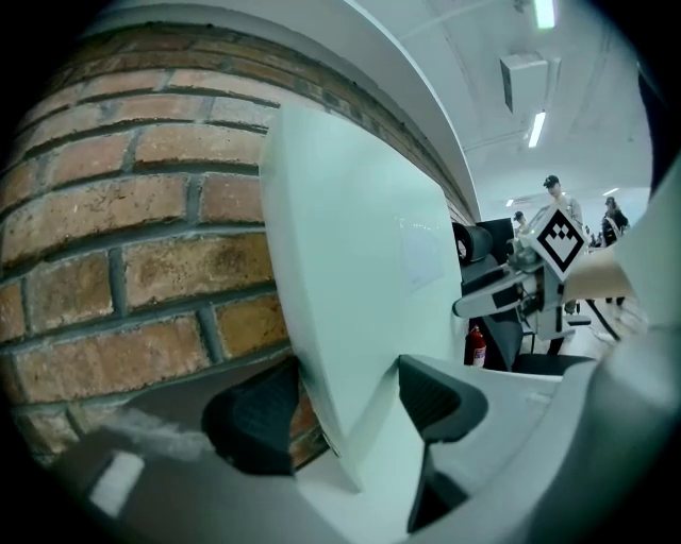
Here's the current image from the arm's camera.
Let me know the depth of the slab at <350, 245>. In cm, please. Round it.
~7 cm
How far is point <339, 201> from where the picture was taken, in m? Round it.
~0.07 m
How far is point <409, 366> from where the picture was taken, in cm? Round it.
~8 cm
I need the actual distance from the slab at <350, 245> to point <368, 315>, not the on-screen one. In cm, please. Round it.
~3 cm
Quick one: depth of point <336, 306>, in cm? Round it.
~7 cm
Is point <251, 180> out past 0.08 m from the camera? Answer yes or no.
Yes
